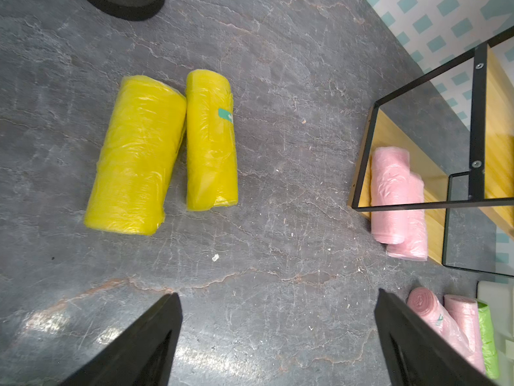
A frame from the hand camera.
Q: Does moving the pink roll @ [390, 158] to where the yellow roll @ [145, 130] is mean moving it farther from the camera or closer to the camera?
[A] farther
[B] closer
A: [B]
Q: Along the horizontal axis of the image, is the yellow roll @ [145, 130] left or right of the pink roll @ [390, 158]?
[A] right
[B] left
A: [B]
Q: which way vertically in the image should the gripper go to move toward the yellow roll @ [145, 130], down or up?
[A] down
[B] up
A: [B]
